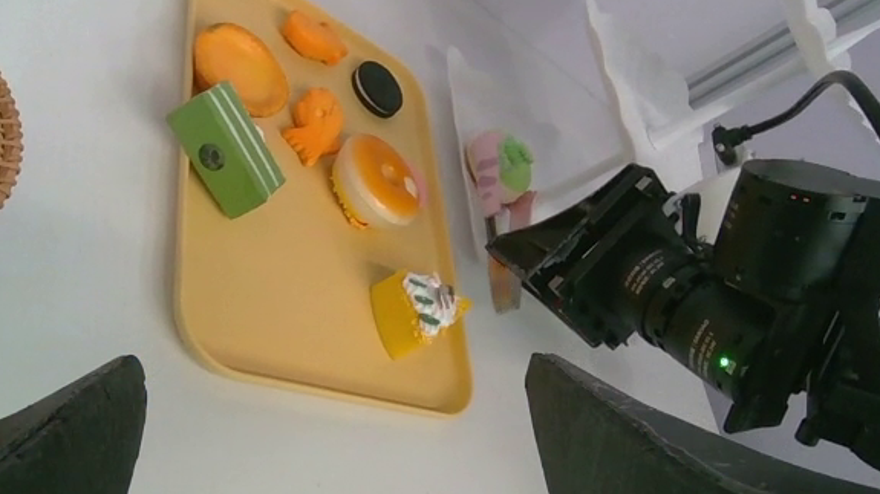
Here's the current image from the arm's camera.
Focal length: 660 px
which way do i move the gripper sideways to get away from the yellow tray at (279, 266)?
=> Right.
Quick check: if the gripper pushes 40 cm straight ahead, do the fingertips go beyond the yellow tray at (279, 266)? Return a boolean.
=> True
